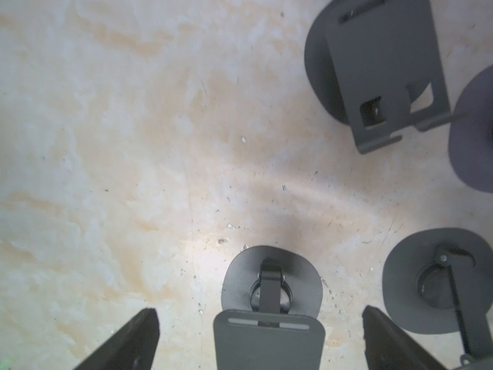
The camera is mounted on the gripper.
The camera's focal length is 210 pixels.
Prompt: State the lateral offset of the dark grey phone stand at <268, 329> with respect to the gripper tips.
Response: right 3 mm

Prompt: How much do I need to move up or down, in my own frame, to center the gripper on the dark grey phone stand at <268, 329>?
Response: down 21 mm

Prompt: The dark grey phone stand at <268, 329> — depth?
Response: approximately 110 mm

